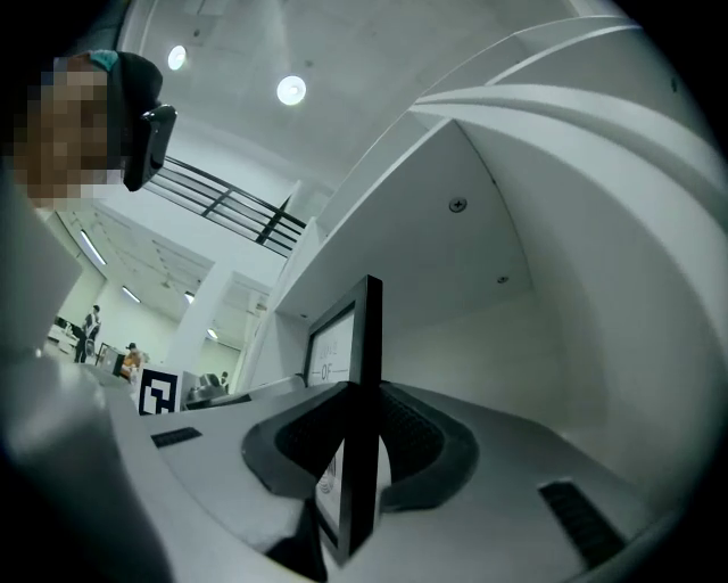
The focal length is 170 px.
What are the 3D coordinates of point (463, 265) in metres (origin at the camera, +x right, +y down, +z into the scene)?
(0.102, -0.032, 0.161)

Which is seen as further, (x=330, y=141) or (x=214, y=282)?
(x=330, y=141)

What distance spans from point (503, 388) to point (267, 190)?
3.417m

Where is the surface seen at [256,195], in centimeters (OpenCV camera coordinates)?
(-169.6, -160.4, 222.1)

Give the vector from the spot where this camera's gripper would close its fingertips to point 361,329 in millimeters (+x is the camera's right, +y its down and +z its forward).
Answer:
(5, -31, 6)

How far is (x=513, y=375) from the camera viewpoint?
16.2cm

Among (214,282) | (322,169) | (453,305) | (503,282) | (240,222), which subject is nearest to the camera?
(503,282)

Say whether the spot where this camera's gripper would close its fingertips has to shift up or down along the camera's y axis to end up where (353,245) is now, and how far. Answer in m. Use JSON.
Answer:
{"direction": "up", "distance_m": 0.102}

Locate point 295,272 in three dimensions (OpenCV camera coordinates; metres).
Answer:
(-0.162, -0.057, 0.386)

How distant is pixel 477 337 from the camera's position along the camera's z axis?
0.224 m

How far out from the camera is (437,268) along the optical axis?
0.170 m

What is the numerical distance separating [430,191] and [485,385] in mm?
236

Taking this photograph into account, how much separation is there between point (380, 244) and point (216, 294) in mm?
1935

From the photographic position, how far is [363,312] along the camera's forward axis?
116mm

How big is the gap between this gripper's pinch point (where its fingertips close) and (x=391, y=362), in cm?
25.2

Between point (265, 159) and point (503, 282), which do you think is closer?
point (503, 282)

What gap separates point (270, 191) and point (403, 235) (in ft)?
10.716

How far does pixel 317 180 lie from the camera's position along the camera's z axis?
3.005m

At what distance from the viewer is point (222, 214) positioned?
1.798 m

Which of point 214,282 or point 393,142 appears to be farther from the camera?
point 214,282

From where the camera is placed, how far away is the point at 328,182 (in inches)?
120.93

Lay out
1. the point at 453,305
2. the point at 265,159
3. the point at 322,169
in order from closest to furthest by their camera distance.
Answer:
the point at 453,305, the point at 265,159, the point at 322,169

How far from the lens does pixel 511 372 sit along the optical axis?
166mm

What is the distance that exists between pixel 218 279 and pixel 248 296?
0.643m

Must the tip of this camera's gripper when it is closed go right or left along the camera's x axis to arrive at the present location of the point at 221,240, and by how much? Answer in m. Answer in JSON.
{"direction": "left", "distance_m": 1.592}

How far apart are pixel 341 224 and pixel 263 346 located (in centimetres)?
26.9

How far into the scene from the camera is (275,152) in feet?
7.982
